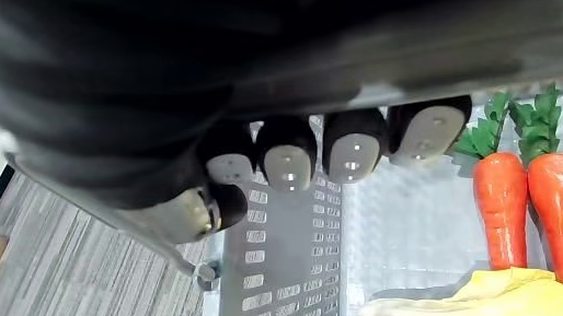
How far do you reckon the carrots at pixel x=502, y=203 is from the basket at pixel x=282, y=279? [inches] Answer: 7.9 inches.
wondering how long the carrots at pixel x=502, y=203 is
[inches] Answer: 4.0 inches.
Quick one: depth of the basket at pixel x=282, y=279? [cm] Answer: 24.4 centimetres.
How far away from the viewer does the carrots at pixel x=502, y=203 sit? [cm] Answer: 28.5 centimetres.
